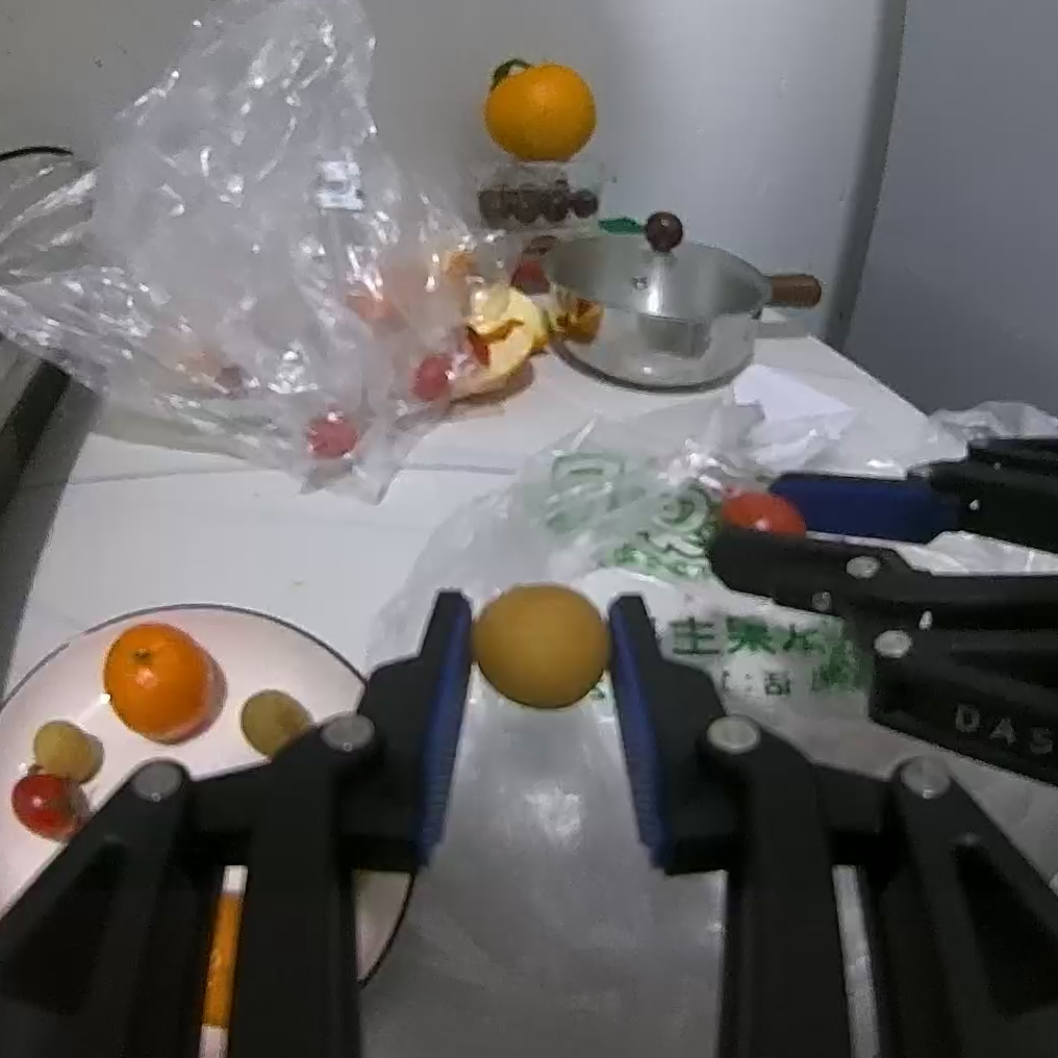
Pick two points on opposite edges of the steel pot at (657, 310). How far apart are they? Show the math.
Actual span ≈ 16.2 cm
Edge pixels: (545, 256), (753, 346)
Span in the image = sqrt((753 - 545)^2 + (346 - 256)^2) = 227 px
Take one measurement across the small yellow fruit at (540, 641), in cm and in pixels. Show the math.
Actual span ≈ 2.3 cm
Edge pixels: (540, 584), (540, 707)
Span in the image = 707 - 584 = 123 px
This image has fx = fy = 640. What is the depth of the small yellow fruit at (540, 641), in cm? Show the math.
Distance from the camera = focal length * actual span / span in the image = 640 * 2.3 / 123 = 12.0 cm
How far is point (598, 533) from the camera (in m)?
0.29
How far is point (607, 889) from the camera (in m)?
0.17
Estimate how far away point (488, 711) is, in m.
0.23
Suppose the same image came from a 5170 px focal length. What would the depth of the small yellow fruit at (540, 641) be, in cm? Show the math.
Distance from the camera = focal length * actual span / span in the image = 5170 * 2.3 / 123 = 96.7 cm
